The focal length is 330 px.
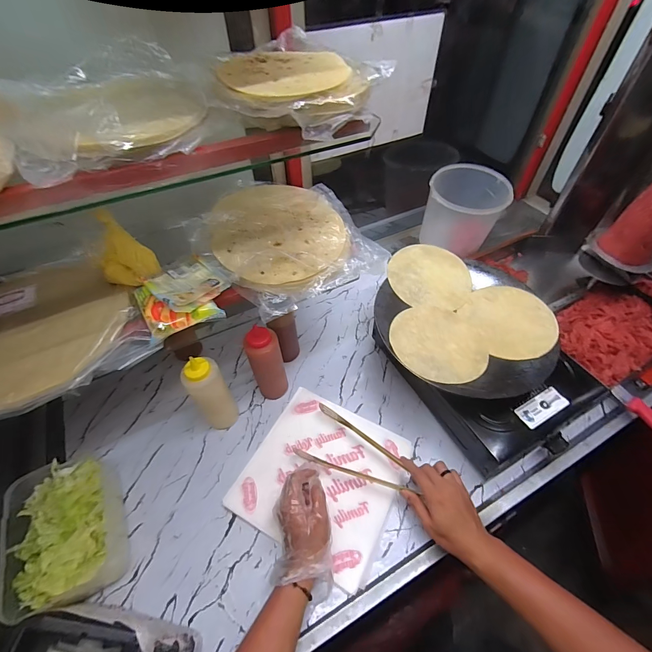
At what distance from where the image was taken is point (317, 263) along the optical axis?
517mm

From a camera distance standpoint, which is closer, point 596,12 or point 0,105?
point 0,105

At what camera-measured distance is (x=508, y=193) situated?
0.854 meters

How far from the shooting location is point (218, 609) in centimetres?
48.4

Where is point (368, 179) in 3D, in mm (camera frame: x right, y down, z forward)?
(140, -489, 1111)

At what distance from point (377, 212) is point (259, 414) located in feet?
2.491

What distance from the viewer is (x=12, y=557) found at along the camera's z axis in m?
0.463

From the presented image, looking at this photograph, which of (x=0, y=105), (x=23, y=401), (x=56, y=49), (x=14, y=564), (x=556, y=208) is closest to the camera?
(x=0, y=105)

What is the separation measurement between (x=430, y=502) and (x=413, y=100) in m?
0.772

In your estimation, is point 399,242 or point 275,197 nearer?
point 275,197

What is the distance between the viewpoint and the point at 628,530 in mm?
970

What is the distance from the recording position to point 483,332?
63.6cm

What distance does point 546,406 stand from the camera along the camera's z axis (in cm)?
58.0

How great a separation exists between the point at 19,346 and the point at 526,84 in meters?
1.345

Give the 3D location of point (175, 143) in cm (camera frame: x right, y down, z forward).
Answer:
(-15.4, -18.8, 34.4)

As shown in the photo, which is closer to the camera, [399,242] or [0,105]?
[0,105]

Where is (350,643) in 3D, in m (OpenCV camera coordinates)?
(0.060, 0.767, 0.806)

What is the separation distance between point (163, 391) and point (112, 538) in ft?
0.921

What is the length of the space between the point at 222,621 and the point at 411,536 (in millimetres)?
303

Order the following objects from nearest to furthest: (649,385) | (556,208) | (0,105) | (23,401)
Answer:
(0,105)
(23,401)
(649,385)
(556,208)

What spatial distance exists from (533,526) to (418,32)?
172.4cm

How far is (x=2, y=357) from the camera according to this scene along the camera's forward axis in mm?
417

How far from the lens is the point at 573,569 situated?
1.258 m
